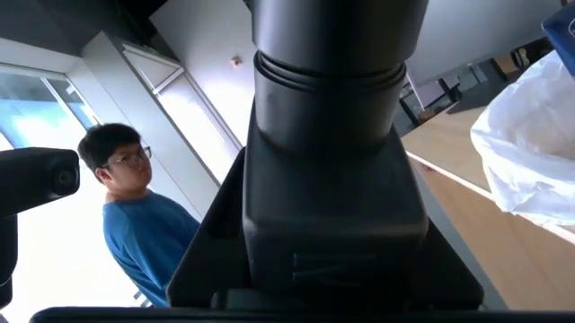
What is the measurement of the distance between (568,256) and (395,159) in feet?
4.50

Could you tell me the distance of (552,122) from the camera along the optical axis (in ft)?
1.37

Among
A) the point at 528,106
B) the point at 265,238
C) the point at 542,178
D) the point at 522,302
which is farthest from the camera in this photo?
the point at 522,302

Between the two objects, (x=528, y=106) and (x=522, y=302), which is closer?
(x=528, y=106)

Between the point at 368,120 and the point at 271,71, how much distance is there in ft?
0.08

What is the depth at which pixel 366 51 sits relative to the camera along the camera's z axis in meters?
0.06

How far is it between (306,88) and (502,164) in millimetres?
425

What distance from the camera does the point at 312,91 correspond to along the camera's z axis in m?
0.06

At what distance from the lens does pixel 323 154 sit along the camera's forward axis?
2.75 inches

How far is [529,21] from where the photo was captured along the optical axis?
2.333 feet

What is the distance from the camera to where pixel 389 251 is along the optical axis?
0.06 metres

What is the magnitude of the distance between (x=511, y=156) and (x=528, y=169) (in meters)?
0.03

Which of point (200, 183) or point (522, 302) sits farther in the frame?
point (200, 183)

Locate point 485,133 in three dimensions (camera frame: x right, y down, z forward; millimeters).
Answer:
(284, -41, 414)

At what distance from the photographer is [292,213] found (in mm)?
61

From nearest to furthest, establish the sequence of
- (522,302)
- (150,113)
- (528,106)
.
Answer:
(528,106) → (522,302) → (150,113)

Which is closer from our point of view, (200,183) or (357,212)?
(357,212)

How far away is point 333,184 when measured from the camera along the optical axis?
0.07 m

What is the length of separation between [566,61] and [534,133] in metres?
0.11

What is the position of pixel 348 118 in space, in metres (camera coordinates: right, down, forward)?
(0.014, -0.009, 0.064)

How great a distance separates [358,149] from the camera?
0.07 meters

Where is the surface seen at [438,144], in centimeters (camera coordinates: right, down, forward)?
(43.7, -5.1, 83.5)

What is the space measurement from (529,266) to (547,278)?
7.1 cm
